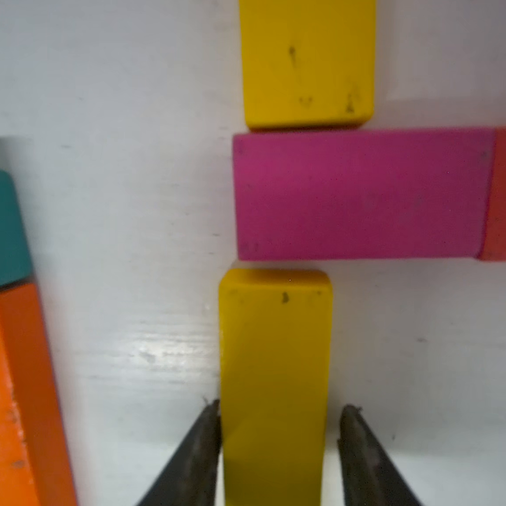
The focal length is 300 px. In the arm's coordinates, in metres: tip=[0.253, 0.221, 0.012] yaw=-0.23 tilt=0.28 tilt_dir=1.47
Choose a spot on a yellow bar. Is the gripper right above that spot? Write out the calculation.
Yellow bar: pixel (274, 303)
Going straight down, the gripper lands at: (287, 425)
Offset right in the picture ~ -0.004 m
Offset up in the picture ~ 0.041 m
Picture right, in the arm's axes = (cos(yaw), sin(yaw)) = (cos(-0.23), sin(-0.23)) = (0.974, -0.228)
Picture up, in the arm's axes = (-sin(yaw), cos(yaw)) = (0.228, 0.974)
Move = offset right * picture right + offset up * picture up = -0.004 * (0.974, -0.228) + 0.041 * (0.228, 0.974) = (0.005, 0.041) m
Goal = tip + move = (0.253, 0.221) + (0.005, 0.041) = (0.258, 0.262) m
Distance to move = sqrt(0.005**2 + 0.041**2) = 0.041 m
Lined up (within 0.02 m)? 0.041 >= 0.02, so no
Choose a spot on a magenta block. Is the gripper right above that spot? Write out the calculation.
Magenta block: pixel (339, 195)
Going straight down, the gripper lands at: (287, 425)
Offset right in the picture ~ 0.012 m
Offset up in the picture ~ 0.067 m
Picture right, in the arm's axes = (cos(yaw), sin(yaw)) = (cos(-0.23), sin(-0.23)) = (0.974, -0.228)
Picture up, in the arm's axes = (-sin(yaw), cos(yaw)) = (0.228, 0.974)
Move = offset right * picture right + offset up * picture up = 0.012 * (0.974, -0.228) + 0.067 * (0.228, 0.974) = (0.027, 0.063) m
Goal = tip + move = (0.253, 0.221) + (0.027, 0.063) = (0.280, 0.284) m
Distance to move = sqrt(0.027**2 + 0.063**2) = 0.069 m
Lined up (within 0.02 m)? 0.069 >= 0.02, so no
